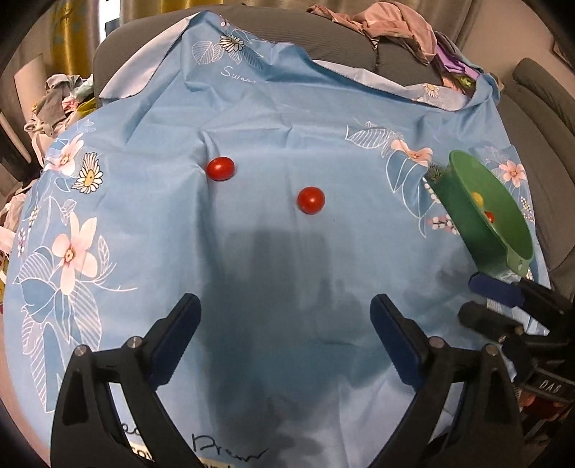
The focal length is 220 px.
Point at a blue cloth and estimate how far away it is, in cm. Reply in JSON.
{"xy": [286, 376], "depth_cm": 13.4}
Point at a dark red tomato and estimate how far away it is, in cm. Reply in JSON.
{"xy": [310, 198], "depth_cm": 21.2}
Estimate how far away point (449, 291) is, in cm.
18.2
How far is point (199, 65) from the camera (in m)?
0.33
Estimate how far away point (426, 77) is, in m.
0.46
